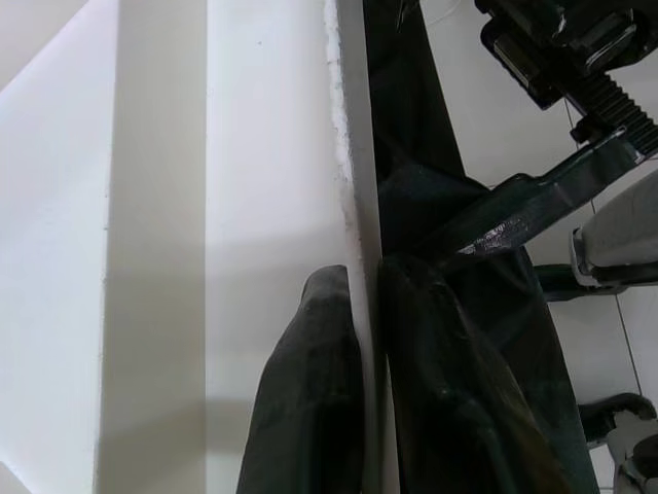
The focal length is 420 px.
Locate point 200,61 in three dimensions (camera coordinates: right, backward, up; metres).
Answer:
(-0.054, -0.170, 0.075)

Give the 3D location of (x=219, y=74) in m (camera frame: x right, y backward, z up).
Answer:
(-0.045, -0.165, 0.068)

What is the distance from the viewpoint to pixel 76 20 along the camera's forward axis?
0.19 meters

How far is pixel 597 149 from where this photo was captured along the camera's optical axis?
0.396ft

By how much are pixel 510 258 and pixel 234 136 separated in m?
0.11

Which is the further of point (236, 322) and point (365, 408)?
point (236, 322)

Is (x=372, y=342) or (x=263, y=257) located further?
(x=263, y=257)

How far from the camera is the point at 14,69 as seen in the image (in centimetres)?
20.8

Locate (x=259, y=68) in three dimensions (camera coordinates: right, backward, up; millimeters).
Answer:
(-28, -158, 67)

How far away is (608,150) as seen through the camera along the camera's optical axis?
4.72 inches

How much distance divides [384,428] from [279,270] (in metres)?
0.07

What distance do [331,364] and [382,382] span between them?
0.61 inches

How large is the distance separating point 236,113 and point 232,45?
0.095ft

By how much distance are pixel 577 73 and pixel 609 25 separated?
15mm

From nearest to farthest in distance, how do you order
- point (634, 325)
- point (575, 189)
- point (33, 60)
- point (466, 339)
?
1. point (466, 339)
2. point (575, 189)
3. point (33, 60)
4. point (634, 325)

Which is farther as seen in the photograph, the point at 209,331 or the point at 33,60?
the point at 33,60

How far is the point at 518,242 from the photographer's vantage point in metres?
0.12

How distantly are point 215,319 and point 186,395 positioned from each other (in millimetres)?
26

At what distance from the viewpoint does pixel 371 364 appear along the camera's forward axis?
0.226 feet

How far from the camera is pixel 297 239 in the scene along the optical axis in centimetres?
13.7

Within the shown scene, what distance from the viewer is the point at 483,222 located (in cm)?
12.5

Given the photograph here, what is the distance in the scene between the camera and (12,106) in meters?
0.20

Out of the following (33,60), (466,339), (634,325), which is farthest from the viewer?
(634,325)
